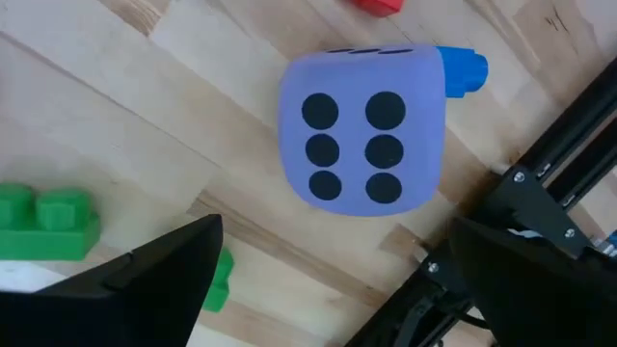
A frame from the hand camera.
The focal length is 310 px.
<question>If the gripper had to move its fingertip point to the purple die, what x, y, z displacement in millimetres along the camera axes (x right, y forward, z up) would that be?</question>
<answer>(13, 32, 38)</answer>
